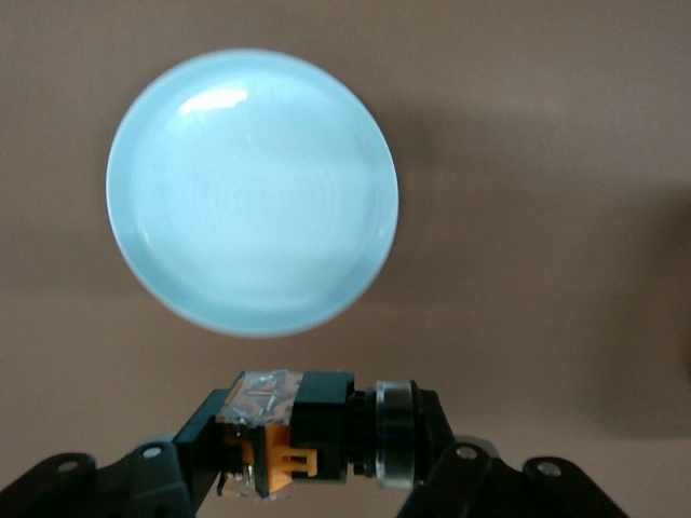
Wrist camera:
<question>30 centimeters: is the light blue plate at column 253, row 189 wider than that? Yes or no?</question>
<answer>No.</answer>
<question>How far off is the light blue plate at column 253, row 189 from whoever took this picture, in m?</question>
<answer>I'd say 0.279 meters.</answer>
